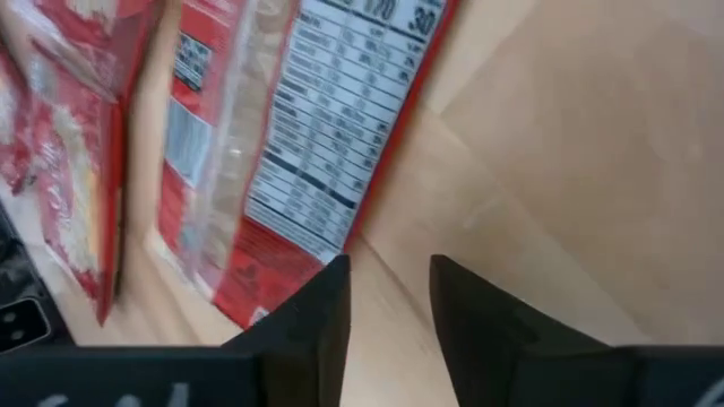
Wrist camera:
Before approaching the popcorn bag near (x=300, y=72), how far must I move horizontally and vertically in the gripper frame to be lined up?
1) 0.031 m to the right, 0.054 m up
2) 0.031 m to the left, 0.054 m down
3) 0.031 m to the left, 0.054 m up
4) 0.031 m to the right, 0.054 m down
3
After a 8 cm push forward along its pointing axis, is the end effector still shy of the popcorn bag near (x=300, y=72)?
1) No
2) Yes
1
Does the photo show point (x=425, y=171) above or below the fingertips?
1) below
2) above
2
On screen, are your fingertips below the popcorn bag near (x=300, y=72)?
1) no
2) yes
2
